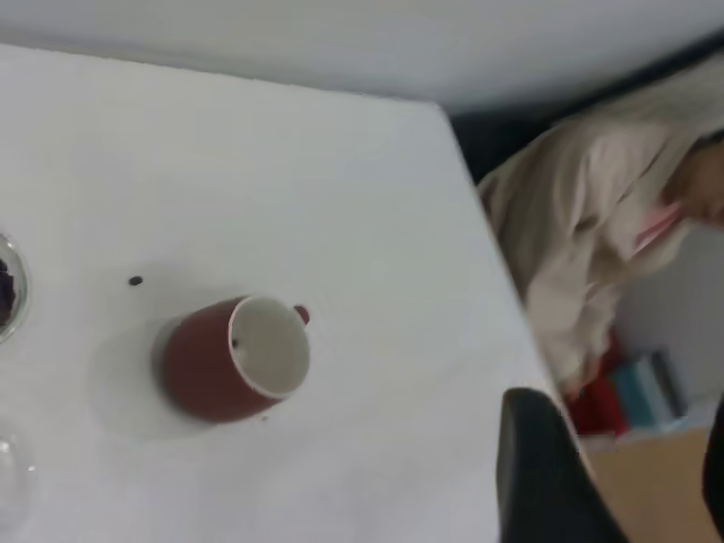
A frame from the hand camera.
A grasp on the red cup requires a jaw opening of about 10.6 centimetres.
